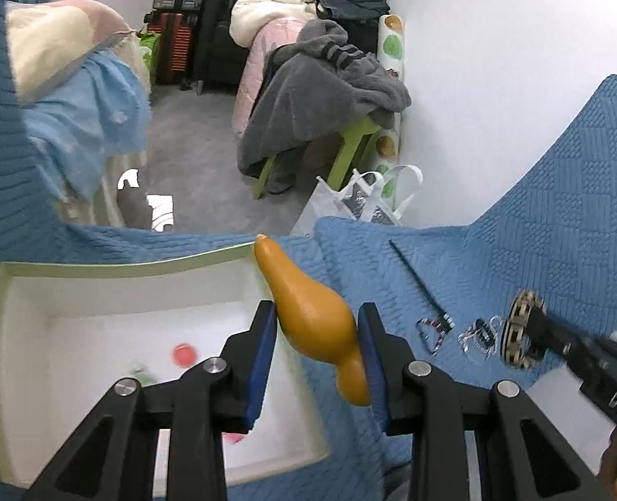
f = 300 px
[request] Given the point at 189,11 and the orange gourd-shaped pendant at 315,317, return the one closer to the camera.
[reply] the orange gourd-shaped pendant at 315,317
[request] What's nearer the camera in this picture, the point at 319,164 or the point at 198,303?
[reply] the point at 198,303
[request] How far does the point at 171,4 lie from the point of view of this shot in centimetres? Roughly is fine.
[reply] around 94 cm
[request] quick check: the point at 184,56 or the point at 543,381 closer to cam?
[reply] the point at 543,381
[request] The point at 319,164 is how far from the orange gourd-shaped pendant at 315,317 in centimetres? Roughly is fine.
[reply] around 111 cm
